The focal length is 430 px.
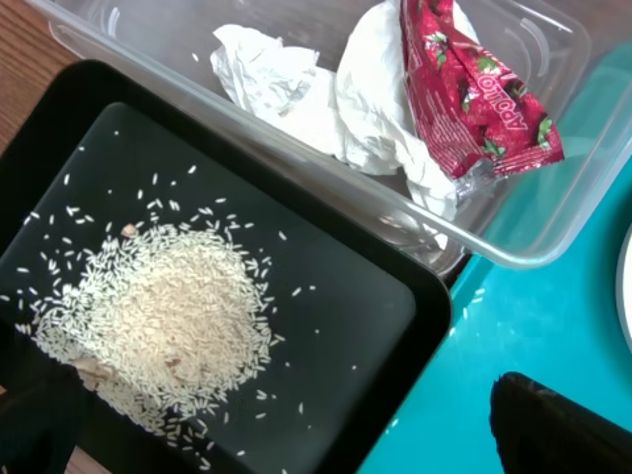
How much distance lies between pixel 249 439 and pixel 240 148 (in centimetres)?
17.9

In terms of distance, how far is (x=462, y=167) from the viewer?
0.709 ft

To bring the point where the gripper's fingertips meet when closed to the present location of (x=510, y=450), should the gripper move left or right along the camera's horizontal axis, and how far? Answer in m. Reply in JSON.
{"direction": "right", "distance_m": 0.047}

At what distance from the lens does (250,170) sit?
27.1 cm

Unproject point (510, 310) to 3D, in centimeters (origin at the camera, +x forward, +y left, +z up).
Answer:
(26.4, -11.7, -4.4)

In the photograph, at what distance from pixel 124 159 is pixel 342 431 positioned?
8.82 inches

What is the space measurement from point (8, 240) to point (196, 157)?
0.140 metres

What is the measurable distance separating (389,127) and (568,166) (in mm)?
85

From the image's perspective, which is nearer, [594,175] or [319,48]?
[594,175]

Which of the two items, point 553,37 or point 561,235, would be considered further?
point 553,37

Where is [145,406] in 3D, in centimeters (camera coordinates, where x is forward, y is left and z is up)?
(26.3, 10.8, -10.7)

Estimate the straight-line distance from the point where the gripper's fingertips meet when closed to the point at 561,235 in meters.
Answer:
0.130

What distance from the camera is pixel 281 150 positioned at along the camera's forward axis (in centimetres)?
18.9

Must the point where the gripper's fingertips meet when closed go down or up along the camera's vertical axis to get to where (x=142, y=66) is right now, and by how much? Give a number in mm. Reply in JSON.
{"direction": "up", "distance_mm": 110}

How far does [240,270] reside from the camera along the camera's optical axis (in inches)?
10.64

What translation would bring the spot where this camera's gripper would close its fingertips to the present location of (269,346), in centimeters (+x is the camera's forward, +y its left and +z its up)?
(17.0, 2.3, -3.5)

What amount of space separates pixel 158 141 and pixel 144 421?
18.2 centimetres

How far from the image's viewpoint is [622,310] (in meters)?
0.247

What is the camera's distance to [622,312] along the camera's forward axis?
0.247 meters

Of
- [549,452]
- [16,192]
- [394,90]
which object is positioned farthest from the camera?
[16,192]

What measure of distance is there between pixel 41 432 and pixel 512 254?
0.160 metres

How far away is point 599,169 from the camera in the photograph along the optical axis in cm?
17.3

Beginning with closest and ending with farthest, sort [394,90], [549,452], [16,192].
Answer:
[549,452] < [394,90] < [16,192]

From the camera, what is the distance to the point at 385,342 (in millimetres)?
265

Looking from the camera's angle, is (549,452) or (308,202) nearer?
(549,452)

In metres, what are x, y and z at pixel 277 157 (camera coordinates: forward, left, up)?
(0.258, 0.024, 0.048)

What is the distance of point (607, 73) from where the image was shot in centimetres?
26.2
